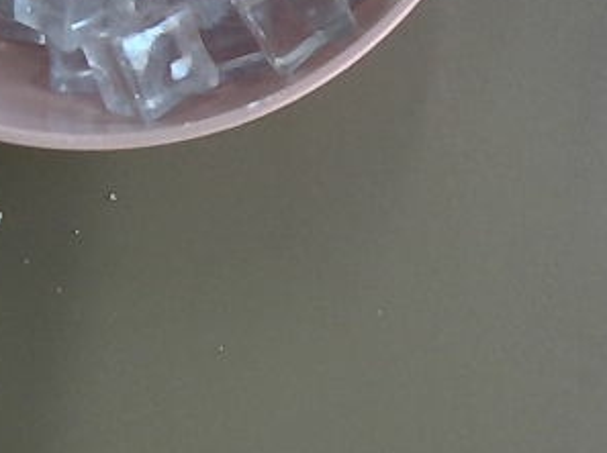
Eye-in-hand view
The real-world distance between the spot at <90, 323> and the spot at <550, 190> is approximately 6.3 in.
The z-distance from the camera to the spot at <550, 190> is 12.5 in.
Seen from the camera, the spot at <39, 343> lies at a depth of 12.6 in.
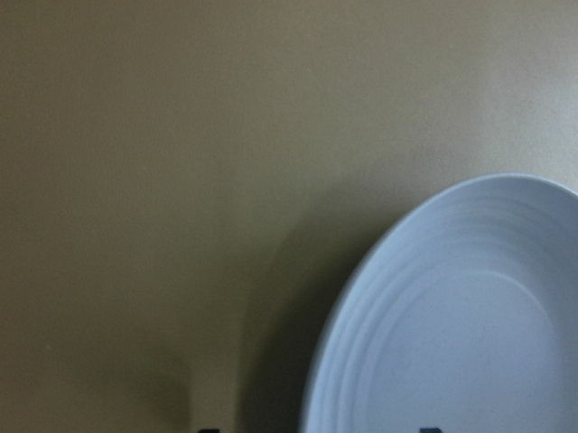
The real-world distance between the spot at <257, 52> and the spot at <256, 107> is approximately 0.9 in.
The z-distance from the camera to the spot at <536, 376> is 9.1 in.
Seen from the camera, the spot at <257, 52> lies at a depth of 7.1 in.
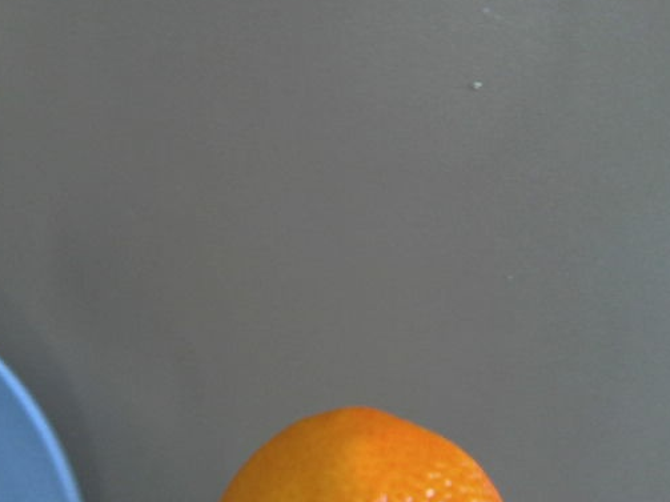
The real-world distance between the spot at <342, 169> and the spot at <525, 286> is approximately 3.1 in.
The z-distance from the camera to the spot at <120, 185> is 9.2 in.
Seen from the camera, the spot at <525, 286> lies at a depth of 8.9 in.
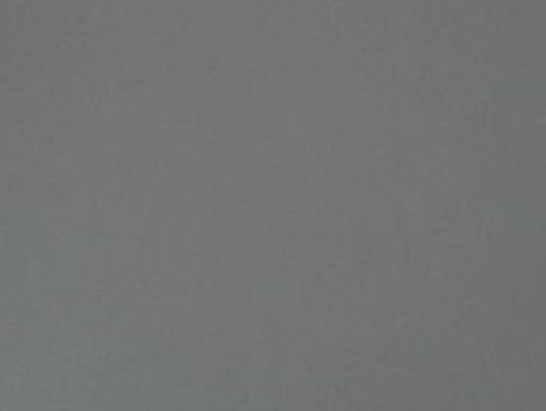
The real-world distance between the spot at <51, 168> and the spot at <443, 225> is approximately 6.6 in.
The z-distance from the camera to the spot at <123, 406> is 15.1 in.
Seen from the camera, the spot at <432, 16> lies at a depth of 14.2 in.
